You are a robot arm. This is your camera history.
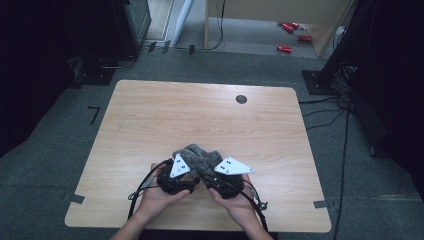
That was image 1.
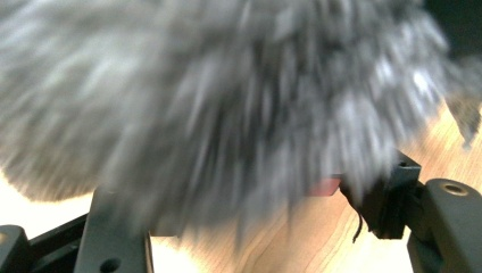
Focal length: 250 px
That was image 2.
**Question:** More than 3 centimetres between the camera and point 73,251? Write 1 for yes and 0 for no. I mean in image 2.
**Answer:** 1

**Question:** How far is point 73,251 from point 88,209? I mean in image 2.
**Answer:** 8.1 centimetres

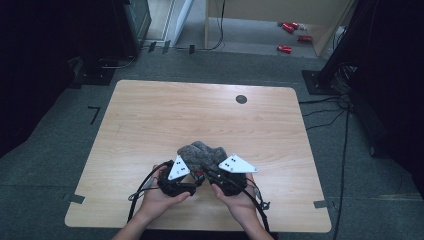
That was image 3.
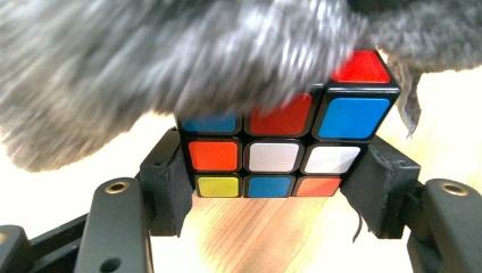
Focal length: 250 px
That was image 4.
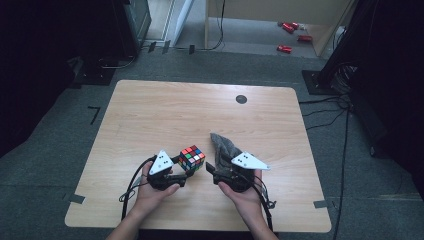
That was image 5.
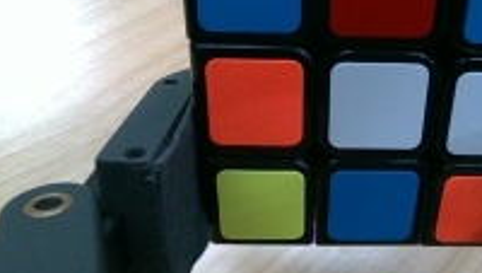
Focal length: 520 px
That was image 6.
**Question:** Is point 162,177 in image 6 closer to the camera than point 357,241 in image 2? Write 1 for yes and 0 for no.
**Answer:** 1

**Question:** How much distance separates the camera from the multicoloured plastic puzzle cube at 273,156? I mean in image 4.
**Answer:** 8.4 centimetres

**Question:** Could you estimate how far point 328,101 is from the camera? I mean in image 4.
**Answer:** 6.9 centimetres

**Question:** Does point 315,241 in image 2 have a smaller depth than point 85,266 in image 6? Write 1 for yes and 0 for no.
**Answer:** 0

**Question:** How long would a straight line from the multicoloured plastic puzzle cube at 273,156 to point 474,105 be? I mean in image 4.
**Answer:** 21.6 centimetres

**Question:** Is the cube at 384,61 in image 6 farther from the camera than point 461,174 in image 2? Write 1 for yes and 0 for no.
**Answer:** 0

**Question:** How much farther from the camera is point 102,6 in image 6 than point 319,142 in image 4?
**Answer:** 15.5 centimetres

